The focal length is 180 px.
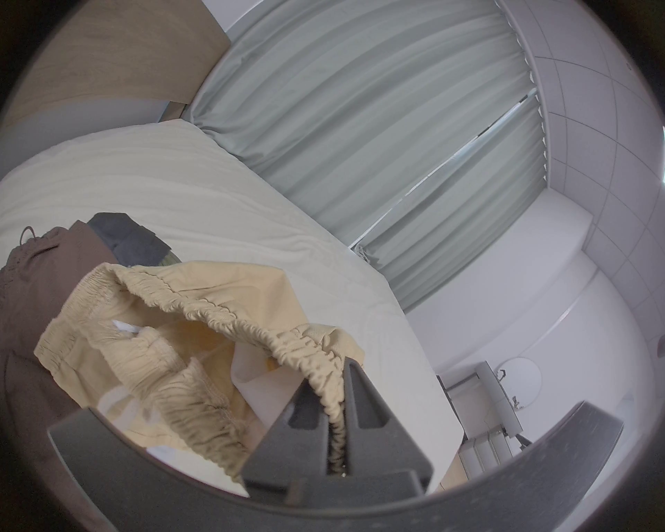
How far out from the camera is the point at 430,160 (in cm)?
106.3

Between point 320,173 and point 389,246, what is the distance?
0.820 meters

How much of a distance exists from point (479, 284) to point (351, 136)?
2041 mm

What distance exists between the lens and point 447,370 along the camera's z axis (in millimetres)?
1961

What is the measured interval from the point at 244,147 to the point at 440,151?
4.205 ft

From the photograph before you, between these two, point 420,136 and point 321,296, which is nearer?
point 321,296

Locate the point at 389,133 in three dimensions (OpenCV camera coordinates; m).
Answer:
(0.350, -0.811, 0.912)

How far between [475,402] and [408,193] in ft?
8.711

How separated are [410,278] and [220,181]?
5.928 ft

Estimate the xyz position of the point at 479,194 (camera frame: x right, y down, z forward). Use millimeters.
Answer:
(1337, -652, 1284)

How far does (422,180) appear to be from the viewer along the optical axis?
1160 mm

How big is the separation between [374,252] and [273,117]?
1.211m

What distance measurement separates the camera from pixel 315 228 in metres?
1.077

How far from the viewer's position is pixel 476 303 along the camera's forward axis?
1.691m

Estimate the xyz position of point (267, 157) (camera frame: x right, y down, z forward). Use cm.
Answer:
(-36.8, -62.0, 89.7)

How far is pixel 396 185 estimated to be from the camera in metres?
1.157

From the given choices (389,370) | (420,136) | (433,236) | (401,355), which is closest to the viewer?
(389,370)

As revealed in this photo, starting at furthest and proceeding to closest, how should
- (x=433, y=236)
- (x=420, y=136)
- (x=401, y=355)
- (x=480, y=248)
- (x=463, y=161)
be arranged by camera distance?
1. (x=480, y=248)
2. (x=433, y=236)
3. (x=463, y=161)
4. (x=420, y=136)
5. (x=401, y=355)

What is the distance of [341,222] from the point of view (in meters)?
1.296

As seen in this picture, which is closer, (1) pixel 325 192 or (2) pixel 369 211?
(1) pixel 325 192

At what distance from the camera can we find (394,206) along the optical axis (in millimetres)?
1271

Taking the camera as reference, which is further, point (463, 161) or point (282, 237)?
point (463, 161)

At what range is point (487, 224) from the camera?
1.519m
